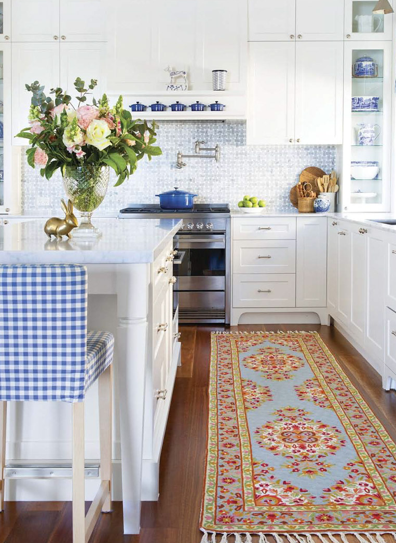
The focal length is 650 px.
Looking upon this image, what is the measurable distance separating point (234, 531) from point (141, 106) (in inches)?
153

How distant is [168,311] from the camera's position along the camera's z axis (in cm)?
309

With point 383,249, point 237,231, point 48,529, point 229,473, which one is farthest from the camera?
point 237,231

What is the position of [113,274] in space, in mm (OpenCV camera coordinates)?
(-260, 8, 2004)

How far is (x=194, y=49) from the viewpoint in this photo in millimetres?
5145

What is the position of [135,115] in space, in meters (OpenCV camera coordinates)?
(-0.50, -1.26, 5.26)

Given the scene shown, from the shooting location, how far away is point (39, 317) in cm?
165

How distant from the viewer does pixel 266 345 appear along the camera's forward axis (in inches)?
175

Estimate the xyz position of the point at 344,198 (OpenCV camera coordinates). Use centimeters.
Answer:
(120, -60, 527)

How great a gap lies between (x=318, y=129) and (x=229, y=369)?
2345 millimetres

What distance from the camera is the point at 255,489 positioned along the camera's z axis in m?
2.26

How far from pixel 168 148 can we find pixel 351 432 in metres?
3.49

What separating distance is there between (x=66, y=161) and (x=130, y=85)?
9.94 ft

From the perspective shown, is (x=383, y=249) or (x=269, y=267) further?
(x=269, y=267)

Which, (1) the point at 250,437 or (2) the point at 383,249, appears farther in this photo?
(2) the point at 383,249

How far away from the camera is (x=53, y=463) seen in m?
2.20

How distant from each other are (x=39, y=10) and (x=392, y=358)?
3.87 meters

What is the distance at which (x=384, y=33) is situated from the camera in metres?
5.09

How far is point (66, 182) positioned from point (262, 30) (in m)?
3.30

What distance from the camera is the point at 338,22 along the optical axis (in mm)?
5121

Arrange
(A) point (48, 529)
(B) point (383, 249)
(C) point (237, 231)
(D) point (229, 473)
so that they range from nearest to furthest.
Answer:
(A) point (48, 529) → (D) point (229, 473) → (B) point (383, 249) → (C) point (237, 231)

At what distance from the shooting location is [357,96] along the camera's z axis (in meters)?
5.20

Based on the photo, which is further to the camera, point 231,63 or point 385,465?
point 231,63
